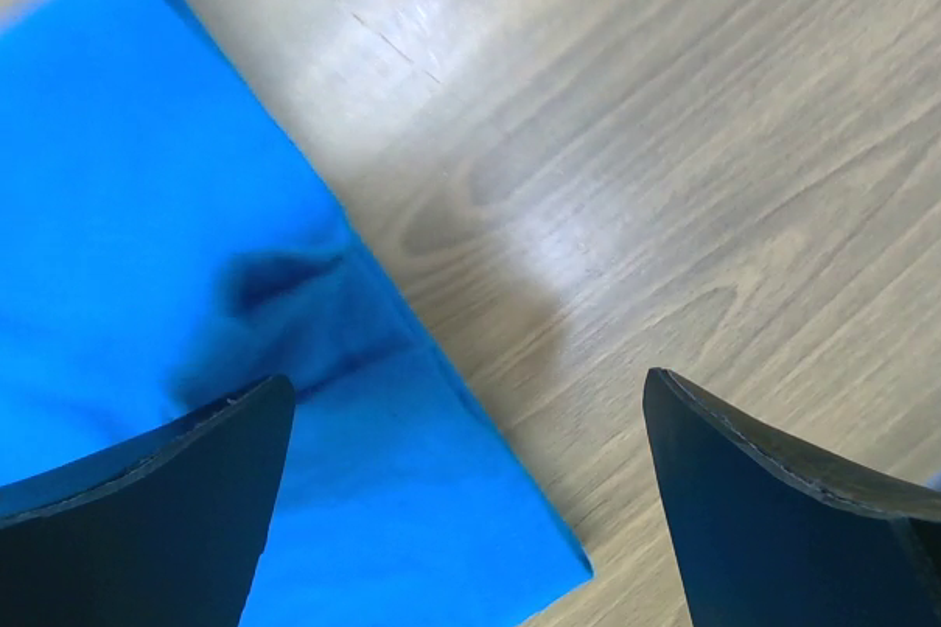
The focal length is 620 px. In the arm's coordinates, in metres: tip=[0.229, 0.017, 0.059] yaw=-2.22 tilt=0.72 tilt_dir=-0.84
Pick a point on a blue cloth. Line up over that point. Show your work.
Blue cloth: pixel (176, 262)
Spot straight below the gripper: (452, 356)
Gap right in the image ≈ -0.073 m
Gap up in the image ≈ 0.030 m
Image right, in the arm's axes = (cos(yaw), sin(yaw)) = (cos(-2.22), sin(-2.22)) = (-0.605, -0.797)
Image up, in the arm's axes = (-sin(yaw), cos(yaw)) = (0.797, -0.605)
Move = gap right × image right + gap up × image up = -0.073 × (-0.605, -0.797) + 0.030 × (0.797, -0.605) = (0.068, 0.040) m
Goal = tip + move = (0.229, 0.017) + (0.068, 0.040) = (0.297, 0.057) m
Distance to move = √(0.068² + 0.040²) = 0.079 m
Lined up to begin with (within 0.02 m)? 0.079 ≥ 0.02, so no
